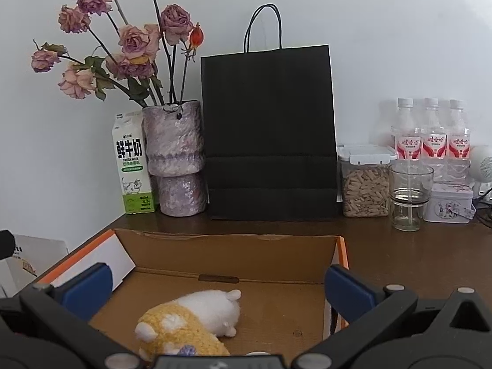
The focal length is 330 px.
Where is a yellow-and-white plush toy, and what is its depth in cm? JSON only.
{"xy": [195, 320], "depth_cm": 28.7}
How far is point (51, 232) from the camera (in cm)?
100.8
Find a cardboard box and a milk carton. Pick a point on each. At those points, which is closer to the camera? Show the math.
Cardboard box: at (232, 252), depth ≈ 42.9 cm
Milk carton: at (131, 170), depth ≈ 72.4 cm
Compare the depths: 42.9 < 72.4
Closer to the camera: cardboard box
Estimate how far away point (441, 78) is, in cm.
55.4
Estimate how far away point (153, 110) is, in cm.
64.1
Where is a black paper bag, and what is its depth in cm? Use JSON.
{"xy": [270, 135], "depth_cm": 60.1}
